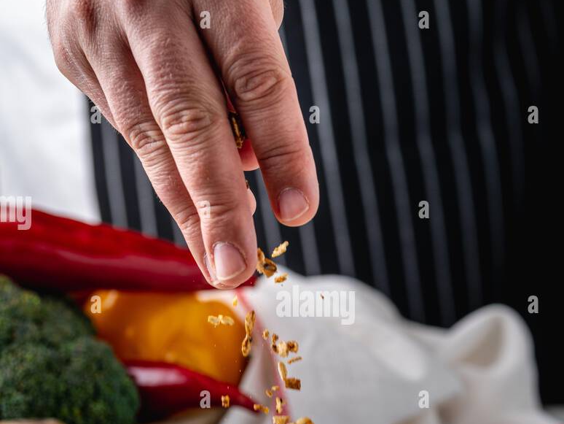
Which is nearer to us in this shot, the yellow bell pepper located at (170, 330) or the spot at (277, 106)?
The closer one is the spot at (277, 106).
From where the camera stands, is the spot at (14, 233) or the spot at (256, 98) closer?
Pretty sure it's the spot at (256, 98).
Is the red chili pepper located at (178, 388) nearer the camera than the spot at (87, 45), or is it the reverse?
The spot at (87, 45) is closer.
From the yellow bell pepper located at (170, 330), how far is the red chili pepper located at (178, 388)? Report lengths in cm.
The distance is about 4.1cm.
